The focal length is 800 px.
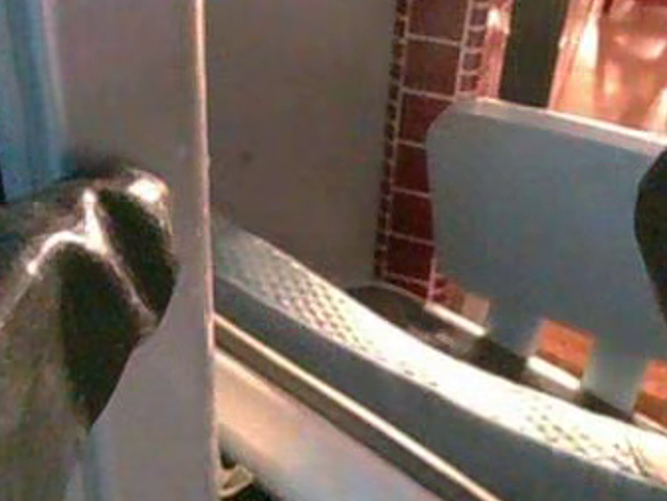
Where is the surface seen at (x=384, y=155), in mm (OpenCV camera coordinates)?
(46, -88, 729)

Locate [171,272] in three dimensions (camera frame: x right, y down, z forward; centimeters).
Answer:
(-1.9, 0.2, 9.4)

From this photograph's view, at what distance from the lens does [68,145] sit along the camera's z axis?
0.316ft

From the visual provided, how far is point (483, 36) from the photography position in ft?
2.015

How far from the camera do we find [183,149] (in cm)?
10.9

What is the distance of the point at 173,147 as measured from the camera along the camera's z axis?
107 millimetres

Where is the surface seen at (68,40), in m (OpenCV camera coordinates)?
(-0.031, -0.025, 0.092)

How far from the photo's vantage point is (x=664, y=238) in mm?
98

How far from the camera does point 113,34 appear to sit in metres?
0.095

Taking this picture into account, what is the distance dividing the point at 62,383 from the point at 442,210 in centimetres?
60.0

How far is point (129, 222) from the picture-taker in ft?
0.289

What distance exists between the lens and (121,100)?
0.099m

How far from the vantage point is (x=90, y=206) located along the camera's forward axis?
83 millimetres
